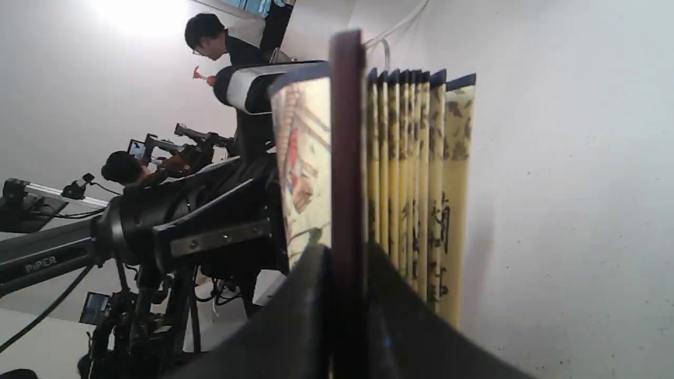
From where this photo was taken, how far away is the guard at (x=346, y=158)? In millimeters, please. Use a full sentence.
The camera is separated from the guard at (x=346, y=158) by 102 millimeters.
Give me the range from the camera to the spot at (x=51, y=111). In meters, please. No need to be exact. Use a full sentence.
The depth of the spot at (x=51, y=111) is 3.14 meters.
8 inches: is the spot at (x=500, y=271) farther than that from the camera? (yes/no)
yes
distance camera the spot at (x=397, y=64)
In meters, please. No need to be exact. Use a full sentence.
Looking through the camera, the spot at (x=397, y=64) is about 0.59 meters away.
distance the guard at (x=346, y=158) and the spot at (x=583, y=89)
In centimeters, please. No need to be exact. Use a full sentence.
In the real scene, the guard at (x=346, y=158) and the spot at (x=583, y=89) are separated by 23 centimeters, point to point.
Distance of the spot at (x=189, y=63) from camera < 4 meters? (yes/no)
yes
